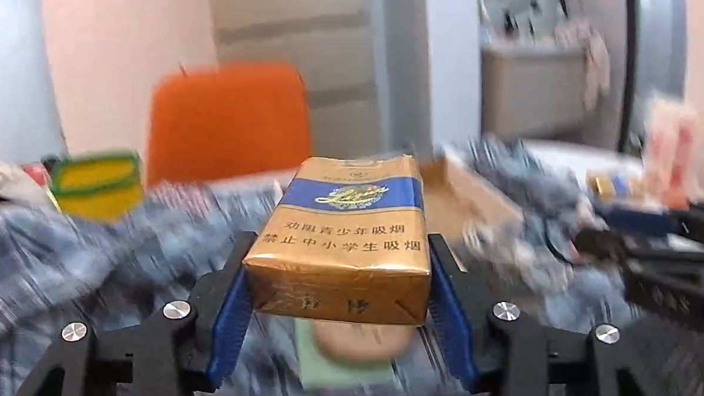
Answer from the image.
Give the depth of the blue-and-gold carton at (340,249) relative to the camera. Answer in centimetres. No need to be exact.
10 cm
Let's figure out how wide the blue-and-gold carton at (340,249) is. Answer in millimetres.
51 mm
